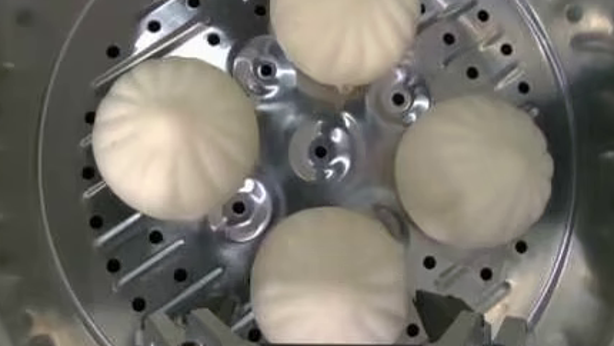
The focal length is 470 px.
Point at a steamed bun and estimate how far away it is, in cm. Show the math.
Position in the image: (174, 140)
Edges: (116, 195), (232, 79)
Span in pixels = sqrt((232 - 116)^2 + (195 - 79)^2) = 164 px
Physical span: about 7.2 cm
Depth = focal length * physical span / span in pixels = 470 * 7.2 / 164 = 20.6 cm
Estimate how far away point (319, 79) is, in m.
0.234
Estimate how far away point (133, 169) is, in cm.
19.6
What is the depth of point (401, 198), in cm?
23.6
